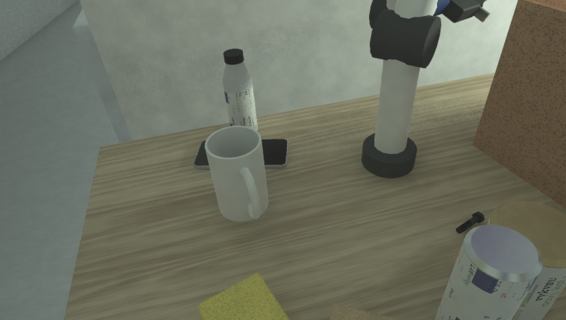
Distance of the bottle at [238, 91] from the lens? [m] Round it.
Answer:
0.59
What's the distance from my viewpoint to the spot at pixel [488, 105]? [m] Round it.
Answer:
0.55
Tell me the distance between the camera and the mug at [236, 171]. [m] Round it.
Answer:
0.45
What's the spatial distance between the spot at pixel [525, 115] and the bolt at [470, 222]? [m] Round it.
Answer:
0.16
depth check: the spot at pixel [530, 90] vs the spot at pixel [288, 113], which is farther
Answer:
spot at pixel [288, 113]
